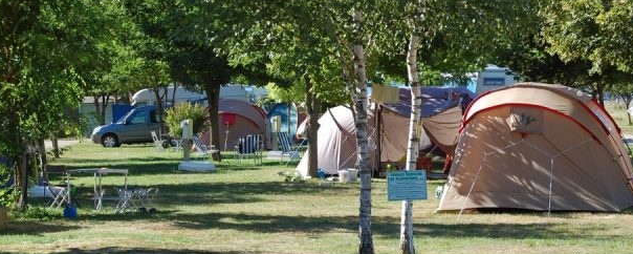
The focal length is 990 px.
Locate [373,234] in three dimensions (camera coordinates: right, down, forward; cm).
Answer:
(79, 149, 1381)

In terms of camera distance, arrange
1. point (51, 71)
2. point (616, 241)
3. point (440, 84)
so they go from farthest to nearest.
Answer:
1. point (440, 84)
2. point (51, 71)
3. point (616, 241)

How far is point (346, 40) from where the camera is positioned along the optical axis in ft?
34.2

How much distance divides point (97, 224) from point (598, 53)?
9021mm

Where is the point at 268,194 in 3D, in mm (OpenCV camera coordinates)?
(-979, 1389, 20440)

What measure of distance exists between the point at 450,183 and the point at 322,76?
5.24 m

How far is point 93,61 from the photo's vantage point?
1604 cm

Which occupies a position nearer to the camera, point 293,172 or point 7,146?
point 7,146

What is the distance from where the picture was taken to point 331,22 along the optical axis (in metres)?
9.95

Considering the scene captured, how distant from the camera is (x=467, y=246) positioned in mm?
12396

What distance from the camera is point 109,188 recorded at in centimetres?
2192

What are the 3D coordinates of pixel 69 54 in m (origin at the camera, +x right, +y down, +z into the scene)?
(-3.87, -1.14, 15.63)

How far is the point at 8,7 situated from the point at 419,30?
777 centimetres

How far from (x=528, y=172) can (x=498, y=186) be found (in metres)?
0.54

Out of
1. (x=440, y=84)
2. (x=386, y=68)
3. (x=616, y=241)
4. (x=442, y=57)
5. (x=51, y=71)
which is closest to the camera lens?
(x=616, y=241)

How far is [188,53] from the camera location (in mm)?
27885

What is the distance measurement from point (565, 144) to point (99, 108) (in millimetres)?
44694

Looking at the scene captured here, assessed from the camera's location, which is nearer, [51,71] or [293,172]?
[51,71]

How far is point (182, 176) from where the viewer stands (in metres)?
25.2

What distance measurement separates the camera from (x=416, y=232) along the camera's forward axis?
13.9m

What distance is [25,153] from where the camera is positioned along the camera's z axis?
1620cm

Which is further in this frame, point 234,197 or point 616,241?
point 234,197

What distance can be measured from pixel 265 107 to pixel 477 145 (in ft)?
116
